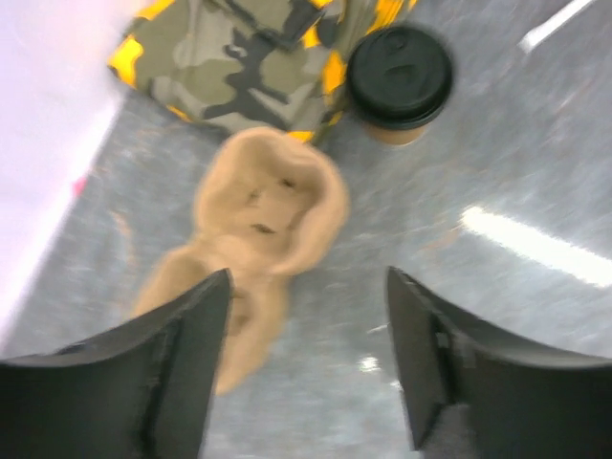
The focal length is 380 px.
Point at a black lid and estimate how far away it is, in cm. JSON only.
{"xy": [400, 67], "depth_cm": 28.6}
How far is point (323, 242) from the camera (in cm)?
30.1
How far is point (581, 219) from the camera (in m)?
0.344
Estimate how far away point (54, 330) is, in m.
0.431
